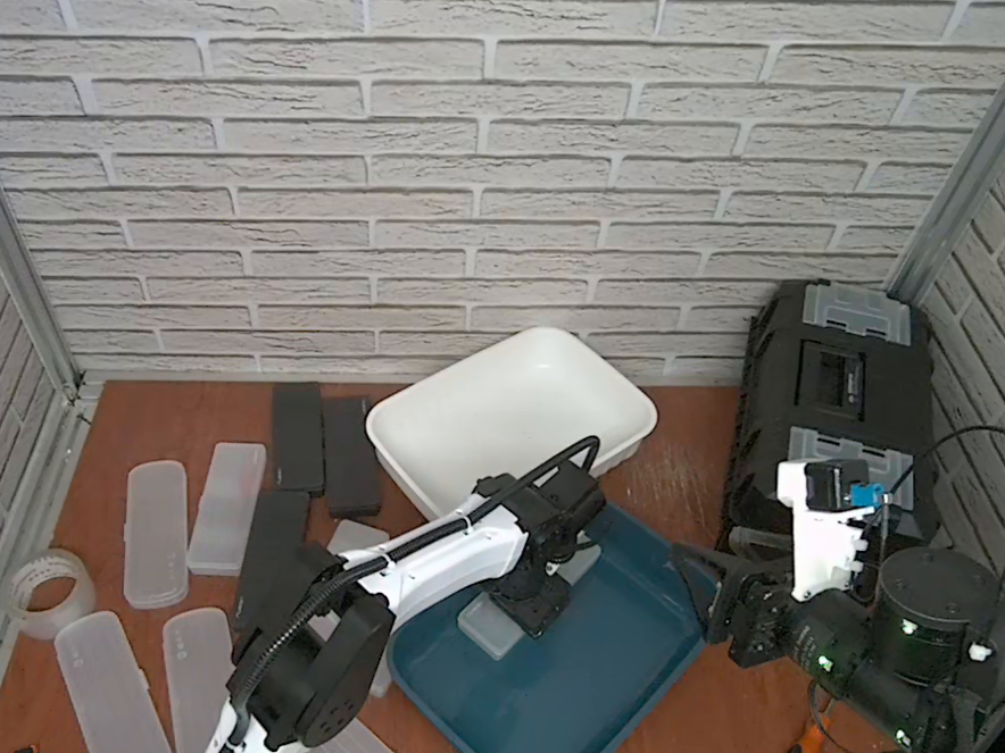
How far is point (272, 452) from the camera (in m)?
1.124
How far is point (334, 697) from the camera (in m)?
0.573
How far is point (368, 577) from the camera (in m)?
0.597
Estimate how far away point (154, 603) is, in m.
0.993
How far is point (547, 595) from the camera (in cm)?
89.4
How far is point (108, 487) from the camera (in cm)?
110.0
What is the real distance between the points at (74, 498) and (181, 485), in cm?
14.6
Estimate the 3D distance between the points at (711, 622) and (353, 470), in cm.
61.2
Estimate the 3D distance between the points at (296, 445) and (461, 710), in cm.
42.4
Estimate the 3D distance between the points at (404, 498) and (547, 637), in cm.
28.5
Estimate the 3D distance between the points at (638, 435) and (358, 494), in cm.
37.7
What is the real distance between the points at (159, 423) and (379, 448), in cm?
34.9
